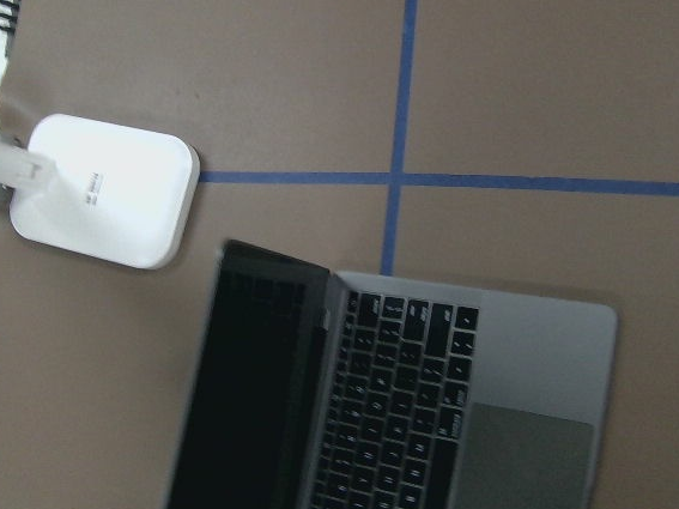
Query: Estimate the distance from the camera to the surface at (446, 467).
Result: 15.9 inches
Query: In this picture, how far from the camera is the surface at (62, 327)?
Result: 20.1 inches
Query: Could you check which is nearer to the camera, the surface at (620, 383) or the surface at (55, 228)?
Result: The surface at (620, 383)
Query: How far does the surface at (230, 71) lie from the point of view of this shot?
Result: 19.5 inches
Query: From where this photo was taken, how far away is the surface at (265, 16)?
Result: 19.3 inches
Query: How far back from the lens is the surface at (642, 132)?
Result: 15.8 inches
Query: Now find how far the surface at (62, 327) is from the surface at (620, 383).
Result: 18.4 inches
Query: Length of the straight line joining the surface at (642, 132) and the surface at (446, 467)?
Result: 11.2 inches
